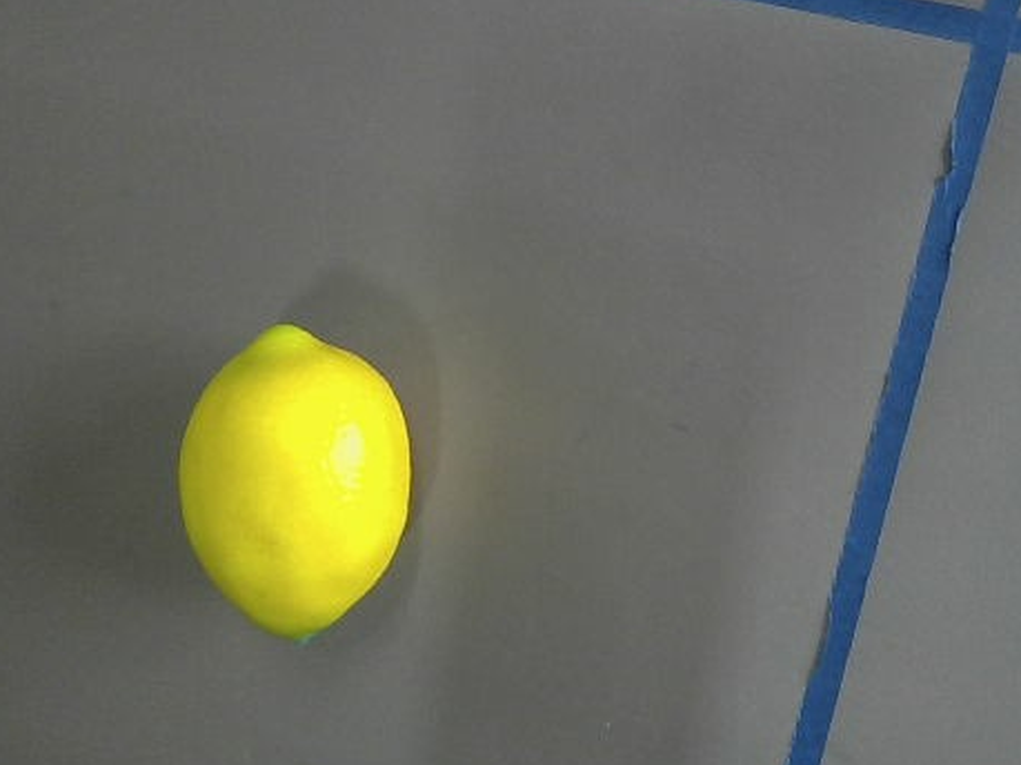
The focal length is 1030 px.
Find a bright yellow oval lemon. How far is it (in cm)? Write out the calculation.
Position in the image: (296, 452)
Opposite edges: (206, 568), (388, 386)
Apparent size = sqrt((388 - 206)^2 + (568 - 386)^2) = 257 px
True size ≈ 7.2 cm
Depth = focal length * true size / apparent size = 1030 * 7.2 / 257 = 28.9 cm
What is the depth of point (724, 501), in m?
0.322
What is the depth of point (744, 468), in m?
0.320
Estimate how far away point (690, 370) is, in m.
0.322
